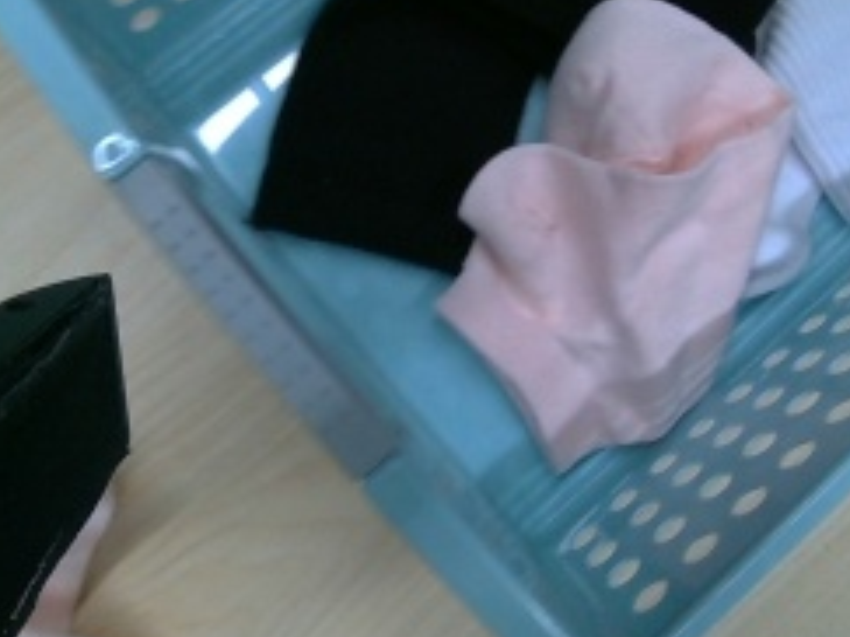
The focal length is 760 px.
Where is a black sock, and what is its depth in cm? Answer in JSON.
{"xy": [418, 89], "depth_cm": 23.8}
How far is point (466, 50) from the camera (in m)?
0.240
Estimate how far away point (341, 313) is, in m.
0.234
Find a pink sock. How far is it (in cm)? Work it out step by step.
Position in the image: (620, 271)
Edges: (513, 393), (748, 57)
Size in pixels = √((748 - 513)² + (393 - 57)²) = 410 px
Physical size ≈ 11.6 cm
Distance from the camera = focal length · physical size / size in pixels = 760 · 11.6 / 410 = 21.5 cm
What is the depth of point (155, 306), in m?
0.234
